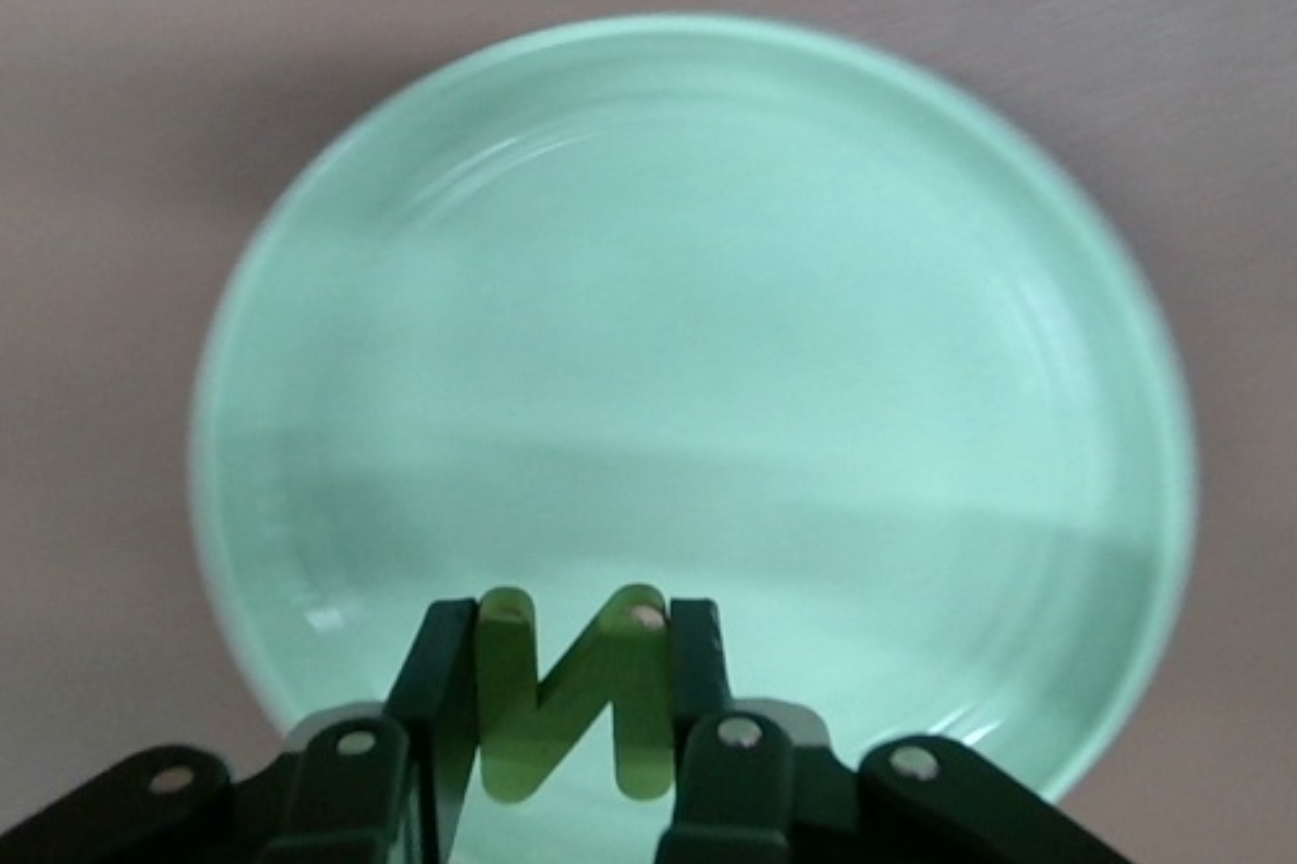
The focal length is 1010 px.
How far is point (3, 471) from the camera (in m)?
0.25
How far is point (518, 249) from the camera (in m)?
0.21
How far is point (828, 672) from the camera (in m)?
0.23
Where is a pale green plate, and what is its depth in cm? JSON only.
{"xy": [692, 306], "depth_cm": 21.5}
